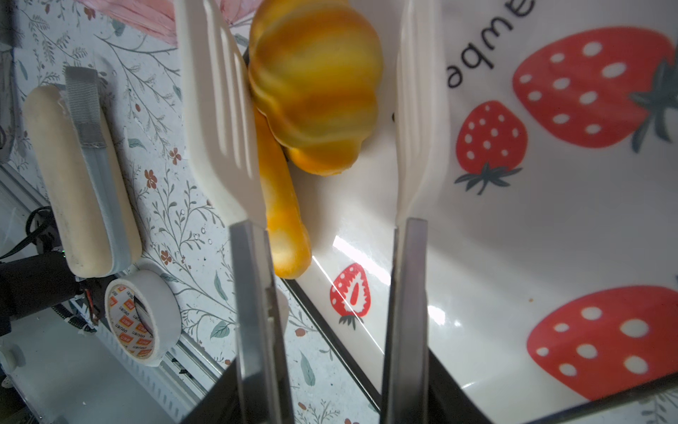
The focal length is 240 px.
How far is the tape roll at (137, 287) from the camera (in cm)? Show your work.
True span ≈ 9.2 cm
Edge pixels: (127, 275), (161, 361)
Span in the image = √((161 - 127)² + (361 - 275)²) = 92 px
Depth = focal length · true span / span in the image = 240 · 9.2 / 92 = 24.0 cm
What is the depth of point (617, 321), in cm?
11.5
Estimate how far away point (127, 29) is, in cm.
21.6
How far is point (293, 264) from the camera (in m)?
0.143
